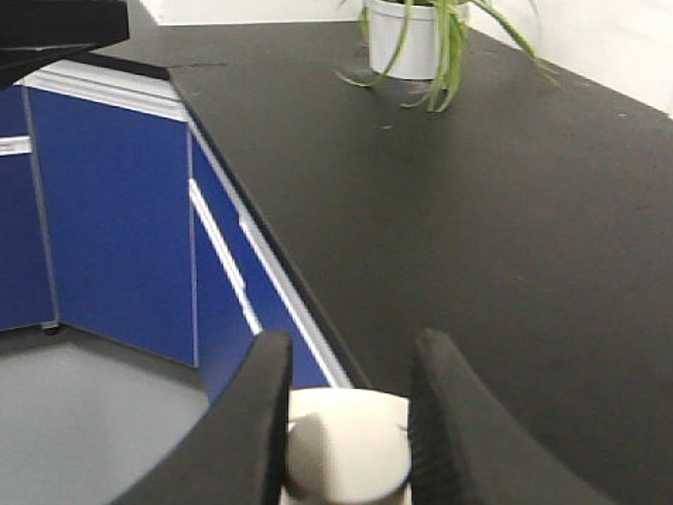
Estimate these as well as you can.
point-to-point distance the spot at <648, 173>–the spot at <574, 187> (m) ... 0.13
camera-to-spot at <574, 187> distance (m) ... 0.86
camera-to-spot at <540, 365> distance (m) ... 0.56
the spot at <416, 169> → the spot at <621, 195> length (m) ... 0.25
